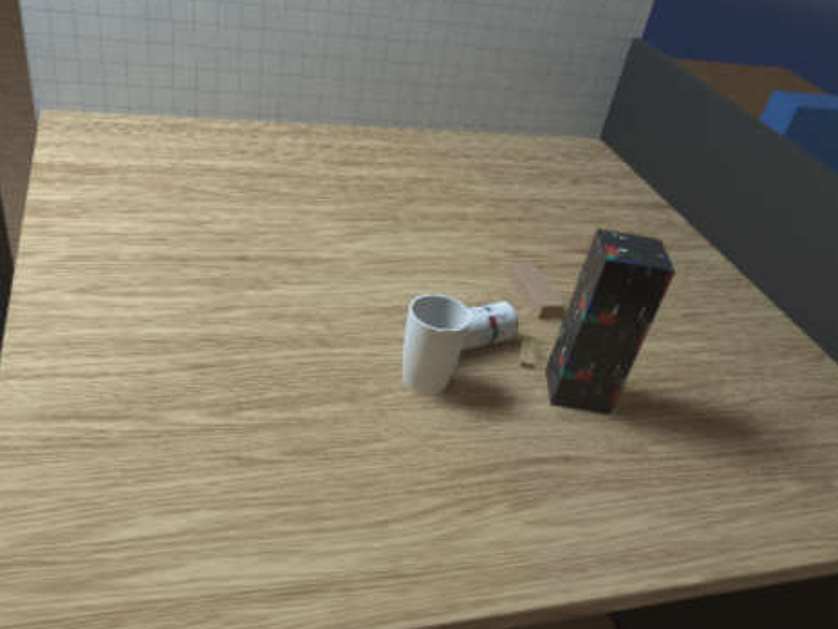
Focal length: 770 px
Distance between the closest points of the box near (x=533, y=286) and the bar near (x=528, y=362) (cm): 6
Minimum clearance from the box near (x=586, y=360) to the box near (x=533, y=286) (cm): 12
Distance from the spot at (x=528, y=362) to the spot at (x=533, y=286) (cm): 18
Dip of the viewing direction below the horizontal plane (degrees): 34
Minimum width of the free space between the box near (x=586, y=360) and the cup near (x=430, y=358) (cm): 13
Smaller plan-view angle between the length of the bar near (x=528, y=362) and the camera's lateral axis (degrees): 82
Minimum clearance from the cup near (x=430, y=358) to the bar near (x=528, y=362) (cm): 11
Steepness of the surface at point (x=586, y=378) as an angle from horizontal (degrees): 90
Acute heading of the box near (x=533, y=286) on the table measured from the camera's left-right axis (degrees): 72
